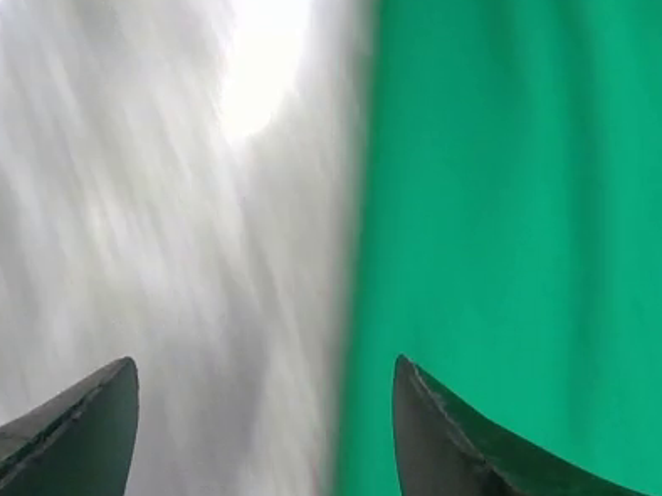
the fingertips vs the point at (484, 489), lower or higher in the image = Higher.
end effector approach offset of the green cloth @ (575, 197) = 3.9 inches.
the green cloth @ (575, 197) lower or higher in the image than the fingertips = Higher.
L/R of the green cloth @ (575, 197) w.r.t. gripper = Right.
